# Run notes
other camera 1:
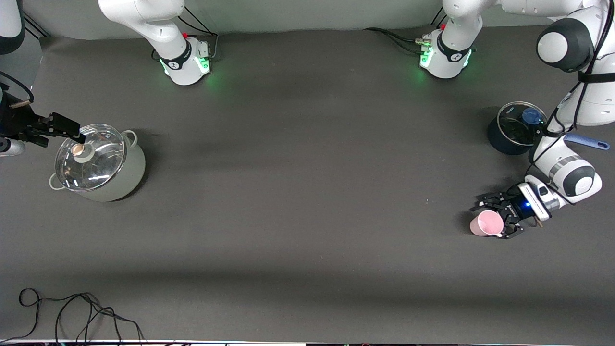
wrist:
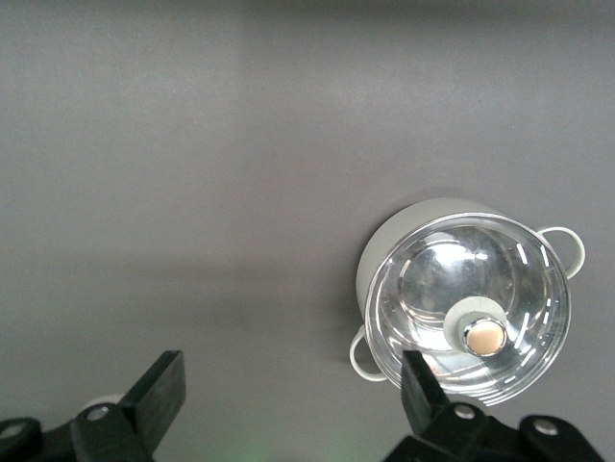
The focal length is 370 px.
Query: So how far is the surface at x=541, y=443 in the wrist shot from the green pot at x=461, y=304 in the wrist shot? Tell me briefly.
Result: About 33.3 centimeters, straight-line.
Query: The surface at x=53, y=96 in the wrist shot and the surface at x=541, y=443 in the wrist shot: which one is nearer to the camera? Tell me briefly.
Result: It looks like the surface at x=541, y=443 in the wrist shot is nearer.
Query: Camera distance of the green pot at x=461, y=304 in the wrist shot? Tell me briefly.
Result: The green pot at x=461, y=304 in the wrist shot sits about 40.4 centimeters away.
